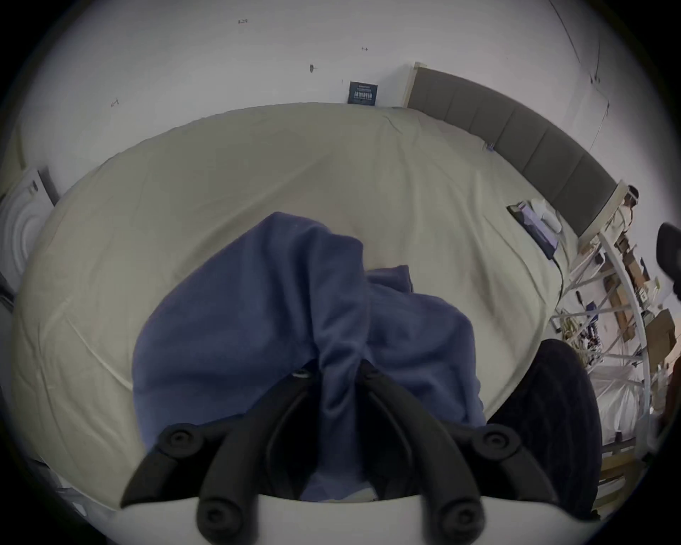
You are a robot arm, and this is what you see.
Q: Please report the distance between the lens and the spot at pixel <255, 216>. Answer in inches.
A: The camera is 8.4 in from the spot at pixel <255, 216>.
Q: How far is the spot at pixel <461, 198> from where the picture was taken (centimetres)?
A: Close to 32.1 cm.
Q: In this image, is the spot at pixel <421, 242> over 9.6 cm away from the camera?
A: Yes.
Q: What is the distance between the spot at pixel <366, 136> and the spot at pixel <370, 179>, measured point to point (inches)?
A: Somewhere around 8.7 in.
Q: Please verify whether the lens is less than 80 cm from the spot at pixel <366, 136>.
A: Yes.
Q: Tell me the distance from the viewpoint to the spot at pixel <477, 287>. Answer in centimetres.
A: Its depth is about 21.1 cm.
